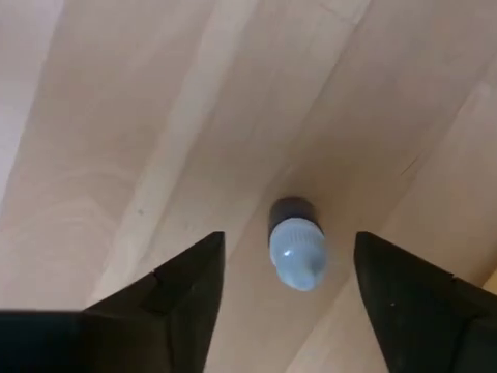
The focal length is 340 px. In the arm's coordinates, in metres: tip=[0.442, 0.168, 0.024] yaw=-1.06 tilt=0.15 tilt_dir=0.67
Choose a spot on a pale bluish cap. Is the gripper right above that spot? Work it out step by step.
Pale bluish cap: at (295, 247)
Going straight down, the gripper lands at: (285, 248)
Error right in the picture ~ 0.002 m
Error up in the picture ~ 0.006 m
Picture right, in the arm's axes = (cos(yaw), sin(yaw)) = (cos(-1.06), sin(-1.06)) = (0.489, -0.872)
Picture up, in the arm's axes = (-sin(yaw), cos(yaw)) = (0.872, 0.489)
Move = error right * picture right + error up * picture up = 0.002 * (0.489, -0.872) + 0.006 * (0.872, 0.489) = (0.006, 0.001) m
Target = tip + move = (0.442, 0.168) + (0.006, 0.001) = (0.448, 0.169) m
Distance to move = sqrt(0.006**2 + 0.001**2) = 0.006 m
Lined up (within 0.02 m)? 0.006 < 0.02, so yes
